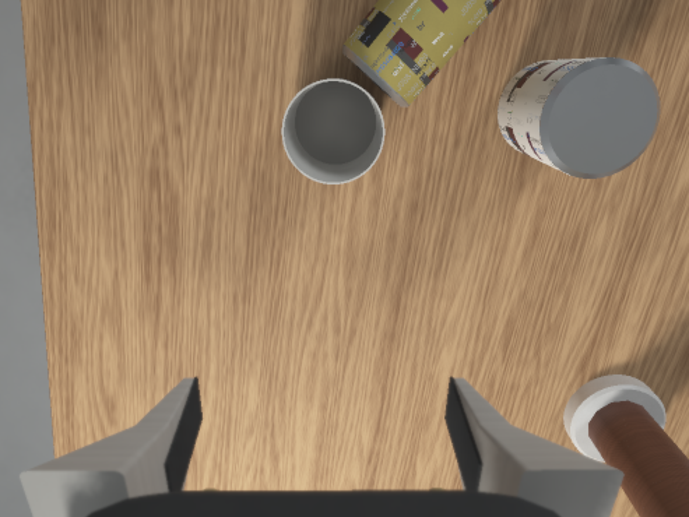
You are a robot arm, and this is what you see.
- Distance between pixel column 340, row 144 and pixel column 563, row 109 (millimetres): 179
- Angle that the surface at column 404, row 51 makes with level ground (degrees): 4
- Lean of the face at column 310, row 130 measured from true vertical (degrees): 90
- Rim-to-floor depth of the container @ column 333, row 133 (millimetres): 74
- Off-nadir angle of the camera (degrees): 19
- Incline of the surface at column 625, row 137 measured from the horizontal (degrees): 0
